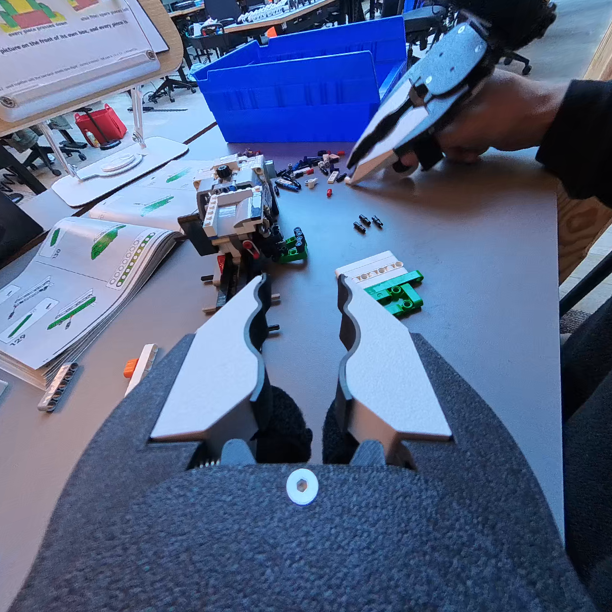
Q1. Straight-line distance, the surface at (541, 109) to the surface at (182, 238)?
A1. 36.9 centimetres.

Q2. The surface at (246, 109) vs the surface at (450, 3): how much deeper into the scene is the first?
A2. 22.1 centimetres.

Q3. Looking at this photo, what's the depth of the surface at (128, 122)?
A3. 351.2 centimetres.

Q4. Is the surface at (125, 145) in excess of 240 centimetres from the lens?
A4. Yes.

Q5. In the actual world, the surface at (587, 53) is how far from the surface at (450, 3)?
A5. 395.2 centimetres.

